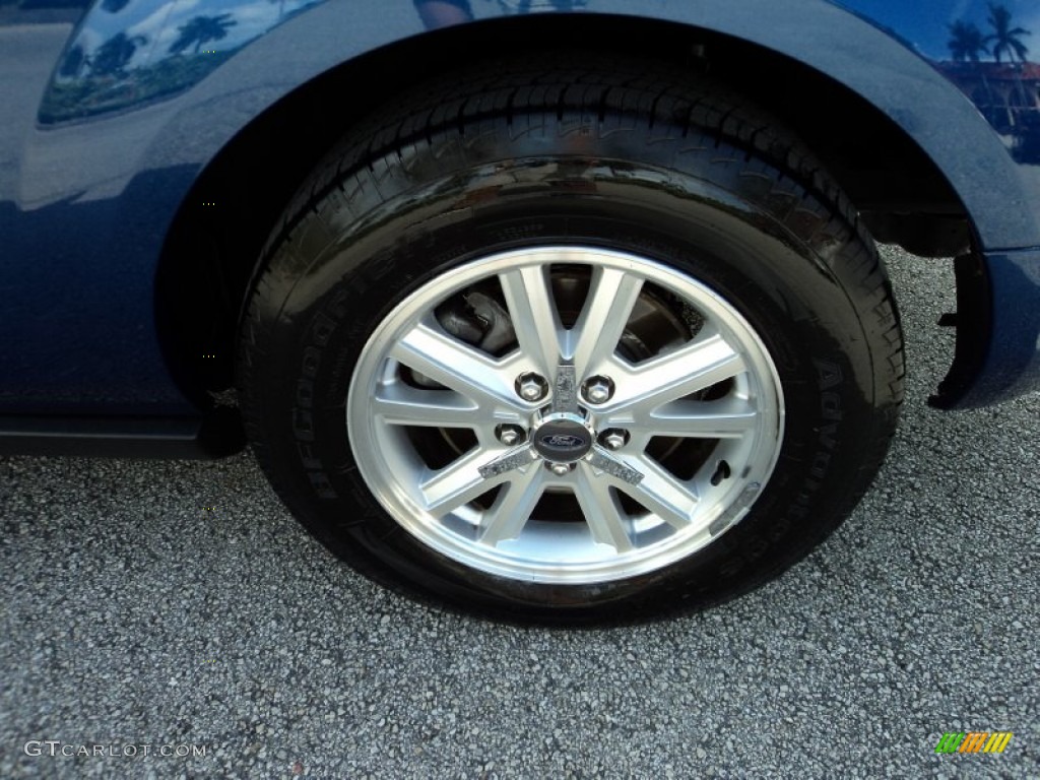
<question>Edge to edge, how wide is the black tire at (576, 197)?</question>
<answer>~63 centimeters</answer>
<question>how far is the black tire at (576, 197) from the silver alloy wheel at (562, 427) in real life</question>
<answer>~26 centimeters</answer>
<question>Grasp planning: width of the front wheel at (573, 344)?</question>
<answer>~68 centimeters</answer>
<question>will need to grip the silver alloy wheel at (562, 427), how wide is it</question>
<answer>~47 centimeters</answer>
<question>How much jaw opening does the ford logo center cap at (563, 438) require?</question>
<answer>~7 centimeters</answer>
